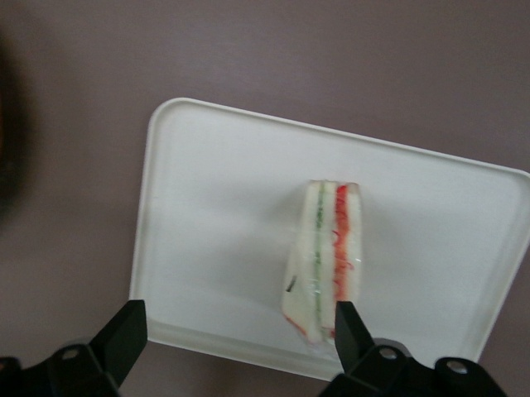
How does the arm need to move the fingertips, in the gripper frame, to reach the cream tray near (215, 215) in cm? Just the number. Use signs: + is right and up and forward.
Answer: (-4.0, 1.1, 17.3)
my fingertips and the sandwich near (326, 256): how far apart in cm? Just the number.
Answer: 11.5
